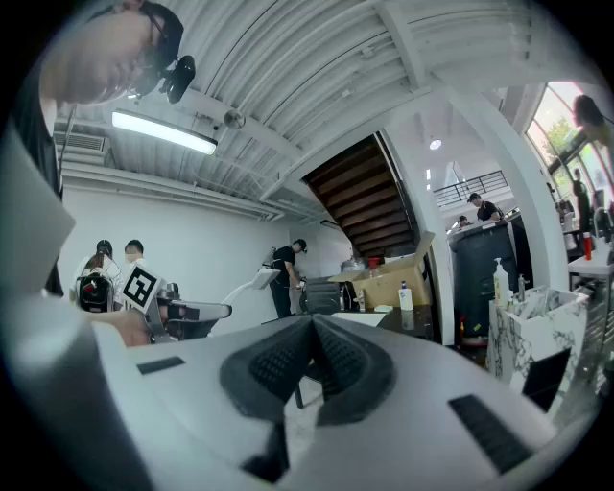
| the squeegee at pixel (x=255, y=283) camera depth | 281 mm. |
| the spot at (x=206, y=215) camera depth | 2257 mm. |
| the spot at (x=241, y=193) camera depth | 2561 mm. |
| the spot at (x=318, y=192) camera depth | 2430 mm. |
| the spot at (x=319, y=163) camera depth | 1863 mm. |
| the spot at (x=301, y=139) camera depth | 1684 mm. |
